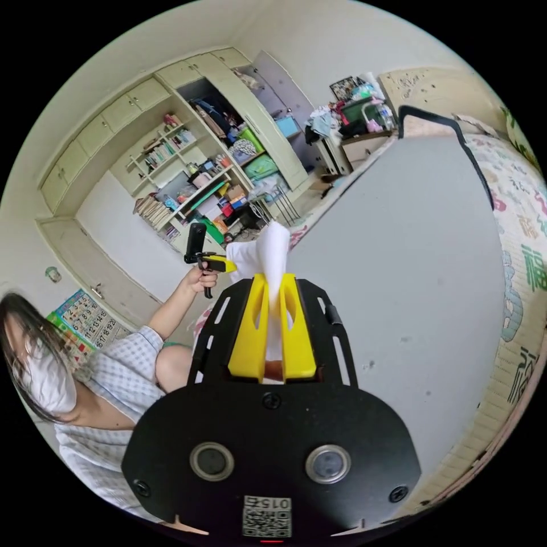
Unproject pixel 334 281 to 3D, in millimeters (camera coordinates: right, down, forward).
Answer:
(114, 8, 288)

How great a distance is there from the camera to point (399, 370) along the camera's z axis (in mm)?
135

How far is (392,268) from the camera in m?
0.225

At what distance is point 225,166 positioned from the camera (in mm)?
1732

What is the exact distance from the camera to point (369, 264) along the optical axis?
0.260 m

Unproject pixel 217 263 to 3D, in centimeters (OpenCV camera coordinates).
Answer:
(-12.9, -3.1, 35.3)

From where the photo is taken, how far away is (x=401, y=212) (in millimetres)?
281

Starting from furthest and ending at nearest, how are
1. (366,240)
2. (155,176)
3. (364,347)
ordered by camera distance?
(155,176)
(366,240)
(364,347)

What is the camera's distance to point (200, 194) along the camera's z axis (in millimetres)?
1801

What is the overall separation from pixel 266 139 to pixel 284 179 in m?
0.636

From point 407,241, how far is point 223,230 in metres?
2.292

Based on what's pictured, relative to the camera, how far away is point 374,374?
0.152m

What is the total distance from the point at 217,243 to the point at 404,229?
6.966 feet

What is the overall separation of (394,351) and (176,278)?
2802 mm

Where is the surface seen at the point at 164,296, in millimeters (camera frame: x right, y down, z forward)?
(-1851, 321, 2314)

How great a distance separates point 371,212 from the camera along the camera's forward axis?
0.349 m

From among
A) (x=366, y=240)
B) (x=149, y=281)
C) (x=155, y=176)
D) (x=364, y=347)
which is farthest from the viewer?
(x=149, y=281)

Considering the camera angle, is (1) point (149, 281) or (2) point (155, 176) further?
(1) point (149, 281)

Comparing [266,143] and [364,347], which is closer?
[364,347]

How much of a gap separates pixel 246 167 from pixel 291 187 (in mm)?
708

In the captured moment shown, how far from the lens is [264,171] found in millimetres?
1933

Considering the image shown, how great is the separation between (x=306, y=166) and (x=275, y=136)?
85.4 cm
